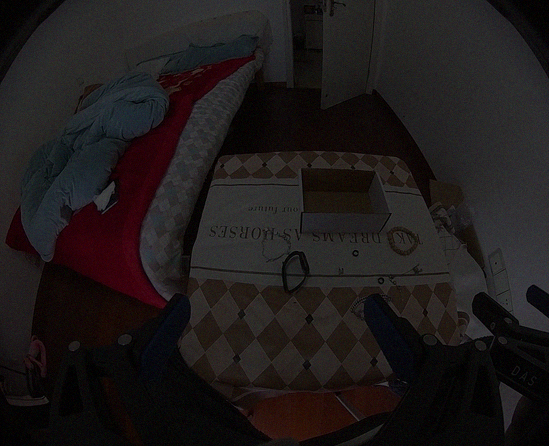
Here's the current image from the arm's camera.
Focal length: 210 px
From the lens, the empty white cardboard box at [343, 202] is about 47.6 centimetres away.
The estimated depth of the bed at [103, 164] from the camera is 48.8 centimetres.
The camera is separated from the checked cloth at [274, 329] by 34.4 centimetres.
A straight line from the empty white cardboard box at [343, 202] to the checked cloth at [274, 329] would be 31.8 centimetres long.
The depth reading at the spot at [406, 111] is 124.2 centimetres.
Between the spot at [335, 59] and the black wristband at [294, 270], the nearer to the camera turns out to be the black wristband at [294, 270].
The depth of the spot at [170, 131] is 61.0 centimetres.
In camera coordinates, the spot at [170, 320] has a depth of 8.2 centimetres.
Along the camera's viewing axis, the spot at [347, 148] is 129.1 centimetres out.
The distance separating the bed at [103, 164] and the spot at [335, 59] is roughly 173.2 centimetres.
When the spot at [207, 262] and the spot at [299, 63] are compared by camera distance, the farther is the spot at [299, 63].
